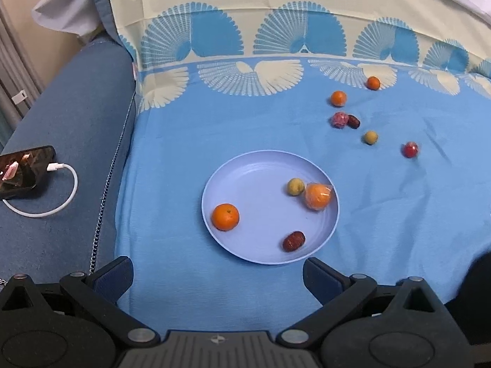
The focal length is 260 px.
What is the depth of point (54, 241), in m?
0.252
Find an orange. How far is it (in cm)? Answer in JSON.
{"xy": [224, 217], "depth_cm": 34.9}
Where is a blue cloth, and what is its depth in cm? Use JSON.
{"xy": [413, 217], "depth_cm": 32.9}
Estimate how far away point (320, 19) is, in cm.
54.3
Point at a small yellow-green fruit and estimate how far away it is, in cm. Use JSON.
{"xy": [294, 187], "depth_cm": 37.4}
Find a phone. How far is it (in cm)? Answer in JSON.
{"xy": [6, 176], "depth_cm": 25.1}
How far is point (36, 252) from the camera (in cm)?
22.9
